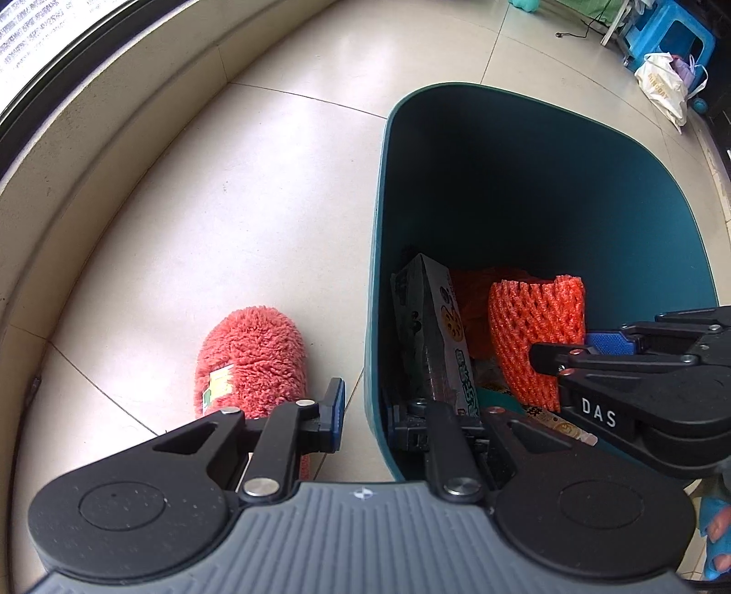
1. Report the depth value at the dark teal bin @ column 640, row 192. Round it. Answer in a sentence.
The camera is 18cm from the dark teal bin @ column 640, row 192.
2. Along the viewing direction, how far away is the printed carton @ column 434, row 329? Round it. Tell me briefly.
33cm or so.
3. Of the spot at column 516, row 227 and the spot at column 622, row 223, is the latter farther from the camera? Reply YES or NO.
NO.
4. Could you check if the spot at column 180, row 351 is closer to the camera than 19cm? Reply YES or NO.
NO.
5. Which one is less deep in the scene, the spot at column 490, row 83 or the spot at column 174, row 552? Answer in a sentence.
The spot at column 174, row 552 is closer.
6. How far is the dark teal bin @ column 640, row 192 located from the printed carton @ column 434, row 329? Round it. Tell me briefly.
~23cm
